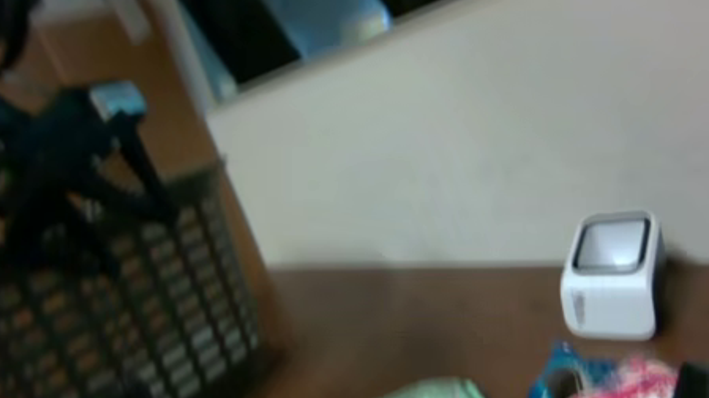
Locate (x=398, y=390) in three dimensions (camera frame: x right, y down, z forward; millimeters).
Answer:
(47, 200, 521)

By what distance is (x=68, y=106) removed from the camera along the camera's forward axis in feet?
1.131

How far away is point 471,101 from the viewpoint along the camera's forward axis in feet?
2.185

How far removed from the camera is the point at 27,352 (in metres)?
0.482

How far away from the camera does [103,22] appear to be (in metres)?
1.009

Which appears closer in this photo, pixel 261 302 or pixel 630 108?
pixel 630 108

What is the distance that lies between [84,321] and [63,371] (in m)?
0.049

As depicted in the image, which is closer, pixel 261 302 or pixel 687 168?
pixel 687 168

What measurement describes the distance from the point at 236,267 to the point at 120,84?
0.903ft

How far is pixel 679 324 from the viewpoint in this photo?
0.452 metres

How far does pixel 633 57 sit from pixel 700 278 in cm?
24.6

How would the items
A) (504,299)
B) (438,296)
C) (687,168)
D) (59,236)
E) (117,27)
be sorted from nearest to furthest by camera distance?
1. (59,236)
2. (687,168)
3. (504,299)
4. (438,296)
5. (117,27)

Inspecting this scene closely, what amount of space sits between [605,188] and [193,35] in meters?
0.881

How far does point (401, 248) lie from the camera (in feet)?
2.788

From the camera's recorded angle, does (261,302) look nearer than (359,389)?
No

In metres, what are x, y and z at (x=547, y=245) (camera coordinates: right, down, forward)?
(0.261, 0.063, 0.667)

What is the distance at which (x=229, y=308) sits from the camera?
621 millimetres

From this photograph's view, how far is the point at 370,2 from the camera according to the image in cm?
80.5

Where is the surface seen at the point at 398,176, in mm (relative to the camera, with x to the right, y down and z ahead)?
(71, -35, 798)

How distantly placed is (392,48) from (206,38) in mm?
537

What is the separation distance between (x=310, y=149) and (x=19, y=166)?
60.6 cm

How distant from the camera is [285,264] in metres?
1.100

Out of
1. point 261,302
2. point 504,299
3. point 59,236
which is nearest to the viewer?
point 59,236
